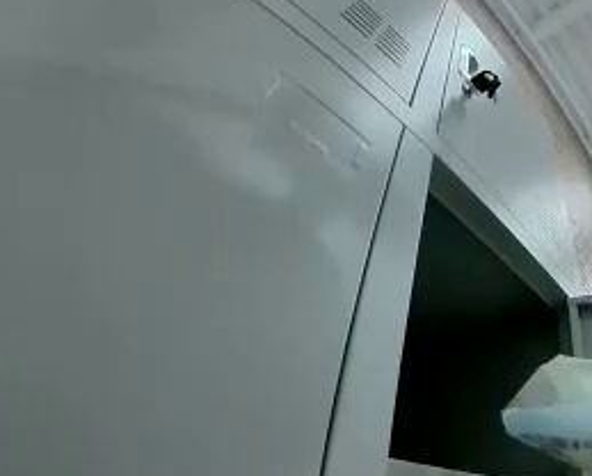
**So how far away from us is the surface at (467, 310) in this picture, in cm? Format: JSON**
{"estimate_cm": 35.5}

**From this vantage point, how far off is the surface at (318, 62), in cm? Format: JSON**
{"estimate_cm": 22.1}

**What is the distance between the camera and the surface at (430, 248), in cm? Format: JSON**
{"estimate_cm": 30.5}

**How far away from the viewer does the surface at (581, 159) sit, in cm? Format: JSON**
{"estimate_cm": 268.7}

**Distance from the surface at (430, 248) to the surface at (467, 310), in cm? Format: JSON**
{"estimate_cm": 11.2}

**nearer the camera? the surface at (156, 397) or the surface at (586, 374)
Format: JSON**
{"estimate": "surface at (156, 397)"}

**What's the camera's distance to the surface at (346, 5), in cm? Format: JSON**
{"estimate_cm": 28.1}

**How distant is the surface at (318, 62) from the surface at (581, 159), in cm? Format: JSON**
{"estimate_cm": 374.4}

